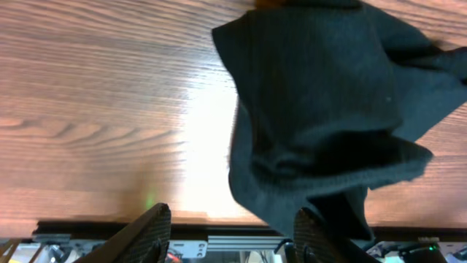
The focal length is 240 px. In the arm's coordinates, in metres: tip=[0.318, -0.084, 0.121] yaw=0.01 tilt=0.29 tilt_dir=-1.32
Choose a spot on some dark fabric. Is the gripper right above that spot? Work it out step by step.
Dark fabric: at (349, 84)
Where the gripper would land: (222, 62)
Error right in the image ≈ 0.061 m
Error up in the image ≈ 0.027 m (measured in the arm's xy plane; from this camera angle, the point appears below the landing spot)
Image right, in the arm's axes = (cos(yaw), sin(yaw)) = (cos(0.01), sin(0.01)) = (1.000, 0.010)
Image up, in the arm's axes = (-sin(yaw), cos(yaw)) = (-0.010, 1.000)
Move = error right × image right + error up × image up = 0.061 × (1.000, 0.010) + 0.027 × (-0.010, 1.000) = (0.061, 0.028) m
Goal = tip + move = (0.318, -0.084) + (0.061, 0.028) = (0.379, -0.056) m
Length of the move = √(0.061² + 0.028²) = 0.067 m
Lined up (within 0.02 m)? 0.067 ≥ 0.02, so no
